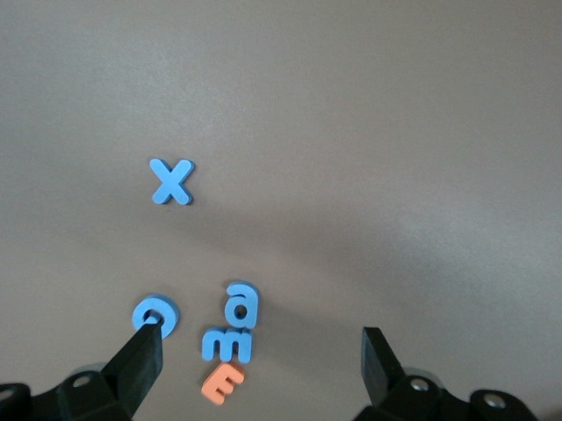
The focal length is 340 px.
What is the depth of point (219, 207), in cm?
24.8
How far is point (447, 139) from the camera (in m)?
0.24
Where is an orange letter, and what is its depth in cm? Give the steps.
Pixel: (219, 383)
Edges: (208, 397), (236, 366)
Apparent size = √((236 − 208)² + (397 − 366)²) = 42 px
Physical size ≈ 3.3 cm
Depth = focal length × physical size ÷ apparent size = 340 × 3.3 ÷ 42 = 26.7 cm
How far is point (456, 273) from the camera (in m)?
0.26
